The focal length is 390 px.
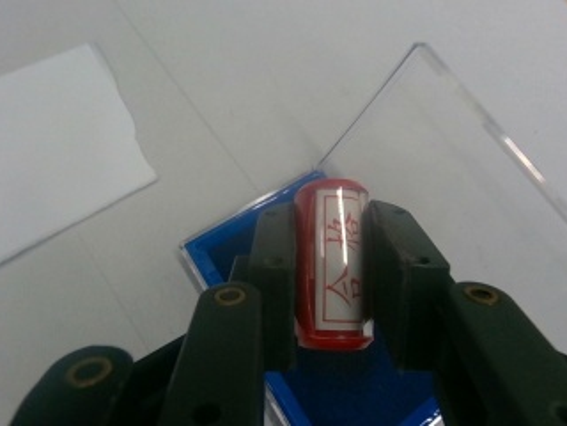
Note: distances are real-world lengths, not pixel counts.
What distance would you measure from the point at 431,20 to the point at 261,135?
16.2 cm

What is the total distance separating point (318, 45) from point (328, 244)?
8.30 inches

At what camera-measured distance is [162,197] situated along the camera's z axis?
215 mm

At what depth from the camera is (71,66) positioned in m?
0.24

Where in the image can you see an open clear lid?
(461, 178)

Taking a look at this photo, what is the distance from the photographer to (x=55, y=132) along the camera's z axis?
22.2 cm

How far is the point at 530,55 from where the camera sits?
27.6 centimetres

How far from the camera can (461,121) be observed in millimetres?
250

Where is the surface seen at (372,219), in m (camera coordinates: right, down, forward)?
(0.021, 0.002, 0.091)

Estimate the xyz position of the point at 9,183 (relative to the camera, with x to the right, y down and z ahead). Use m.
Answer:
(-0.146, -0.016, 0.210)

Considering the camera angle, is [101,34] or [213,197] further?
[101,34]

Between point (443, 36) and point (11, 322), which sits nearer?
point (11, 322)

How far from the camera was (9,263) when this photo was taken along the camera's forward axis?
19.6 cm

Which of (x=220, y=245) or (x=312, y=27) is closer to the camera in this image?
(x=220, y=245)

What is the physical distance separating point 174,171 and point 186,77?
6.5cm

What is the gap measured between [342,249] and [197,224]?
137mm

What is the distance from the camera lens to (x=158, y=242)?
206mm

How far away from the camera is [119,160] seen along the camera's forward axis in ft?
0.72
